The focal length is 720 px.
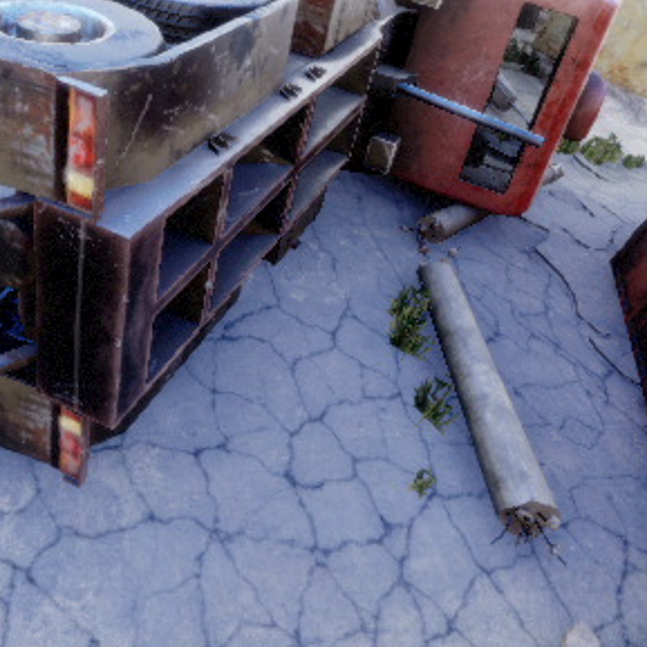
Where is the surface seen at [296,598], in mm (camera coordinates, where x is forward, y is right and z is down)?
(5040, -200, 1813)

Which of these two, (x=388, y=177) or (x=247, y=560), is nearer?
(x=247, y=560)

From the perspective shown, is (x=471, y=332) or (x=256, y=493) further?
(x=471, y=332)

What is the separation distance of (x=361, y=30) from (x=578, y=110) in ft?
9.99

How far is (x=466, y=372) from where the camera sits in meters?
6.90

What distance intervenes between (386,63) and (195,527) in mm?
5509

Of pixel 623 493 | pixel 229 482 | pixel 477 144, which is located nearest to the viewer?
pixel 229 482

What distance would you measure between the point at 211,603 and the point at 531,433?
3686 mm

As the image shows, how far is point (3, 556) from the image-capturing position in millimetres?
4428

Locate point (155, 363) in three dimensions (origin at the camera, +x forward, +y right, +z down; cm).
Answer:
(472, -112, 25)

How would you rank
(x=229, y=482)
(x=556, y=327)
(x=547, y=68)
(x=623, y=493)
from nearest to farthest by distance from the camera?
(x=229, y=482)
(x=623, y=493)
(x=556, y=327)
(x=547, y=68)

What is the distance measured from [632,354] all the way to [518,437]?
312cm

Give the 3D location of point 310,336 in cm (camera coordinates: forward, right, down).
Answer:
(688, -15, 10)

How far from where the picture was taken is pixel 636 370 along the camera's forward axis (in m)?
8.61

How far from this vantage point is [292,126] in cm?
554

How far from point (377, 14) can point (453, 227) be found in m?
2.78

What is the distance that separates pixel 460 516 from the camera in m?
6.11

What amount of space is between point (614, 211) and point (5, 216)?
33.8ft

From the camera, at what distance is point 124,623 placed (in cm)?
447

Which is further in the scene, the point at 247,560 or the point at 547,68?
the point at 547,68

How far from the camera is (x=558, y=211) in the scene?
11.0 metres

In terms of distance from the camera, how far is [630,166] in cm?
1334

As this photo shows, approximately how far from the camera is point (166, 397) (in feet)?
18.8
